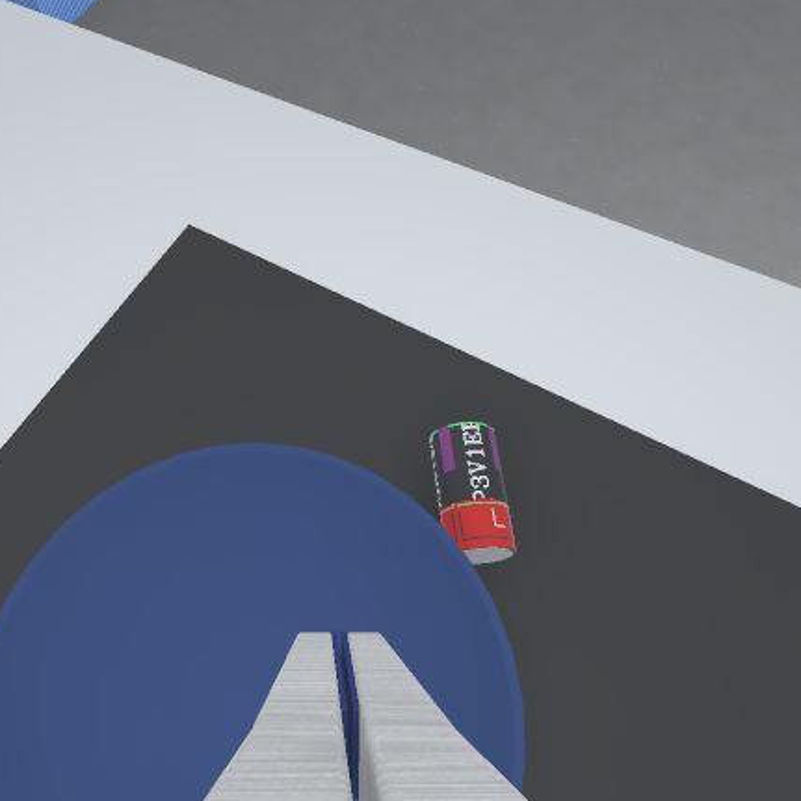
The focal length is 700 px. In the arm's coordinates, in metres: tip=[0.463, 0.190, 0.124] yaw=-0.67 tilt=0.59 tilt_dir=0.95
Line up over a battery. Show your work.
Battery: at (472, 491)
Spot straight below the gripper: (328, 704)
Error right in the picture ~ 0.055 m
Error up in the picture ~ 0.071 m
Picture right, in the arm's axes = (cos(yaw), sin(yaw)) = (cos(-0.67), sin(-0.67)) = (0.784, -0.621)
Picture up, in the arm's axes = (-sin(yaw), cos(yaw)) = (0.621, 0.784)
Move = error right * picture right + error up * picture up = 0.055 * (0.784, -0.621) + 0.071 * (0.621, 0.784) = (0.087, 0.022) m
Goal = tip + move = (0.463, 0.190) + (0.087, 0.022) = (0.550, 0.212) m
Distance to move = sqrt(0.087**2 + 0.022**2) = 0.090 m
Lined up before the move (within 0.02 m)? 0.090 >= 0.02, so no
